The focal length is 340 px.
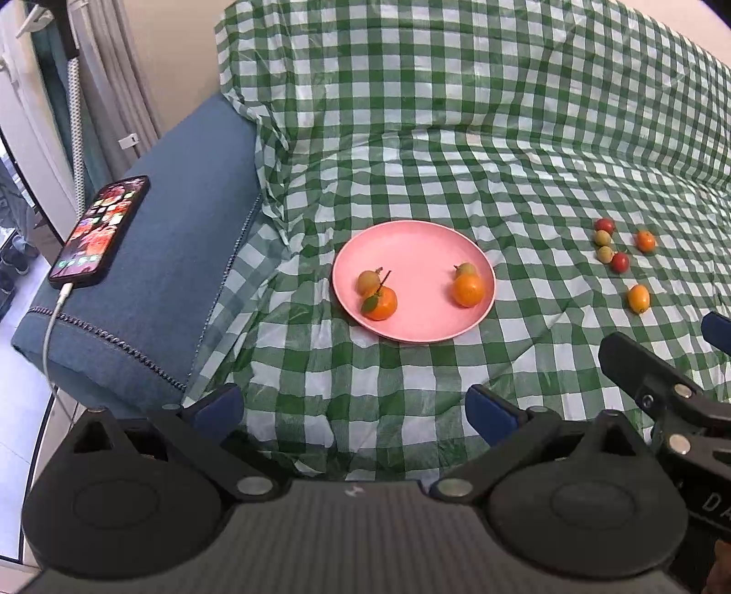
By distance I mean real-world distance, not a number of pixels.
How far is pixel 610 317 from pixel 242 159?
22.28 inches

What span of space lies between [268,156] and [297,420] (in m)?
0.429

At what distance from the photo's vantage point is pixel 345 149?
0.613 metres

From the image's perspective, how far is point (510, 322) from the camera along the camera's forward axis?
38.0 cm

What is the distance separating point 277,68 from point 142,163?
332 mm

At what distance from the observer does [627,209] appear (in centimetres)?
49.9

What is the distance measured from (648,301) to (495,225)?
26.8 centimetres

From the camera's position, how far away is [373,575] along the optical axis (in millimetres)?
39

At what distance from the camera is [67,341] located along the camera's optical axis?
0.675 feet

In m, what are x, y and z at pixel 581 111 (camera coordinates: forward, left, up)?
(0.563, -0.520, 0.449)

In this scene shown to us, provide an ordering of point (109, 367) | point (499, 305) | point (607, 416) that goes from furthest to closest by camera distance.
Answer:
point (499, 305), point (109, 367), point (607, 416)

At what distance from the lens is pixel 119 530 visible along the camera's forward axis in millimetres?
38

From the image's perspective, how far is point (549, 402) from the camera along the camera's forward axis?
30.8cm

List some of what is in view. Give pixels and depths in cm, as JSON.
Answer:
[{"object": "phone", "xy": [101, 231], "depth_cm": 26.6}, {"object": "pink plate", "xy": [421, 249], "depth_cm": 45.5}]

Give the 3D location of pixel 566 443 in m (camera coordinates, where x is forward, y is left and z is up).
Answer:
(0.077, -0.060, -0.039)

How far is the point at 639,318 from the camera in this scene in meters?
0.358

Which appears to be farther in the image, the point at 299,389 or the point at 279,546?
the point at 299,389

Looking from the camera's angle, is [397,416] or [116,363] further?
[397,416]
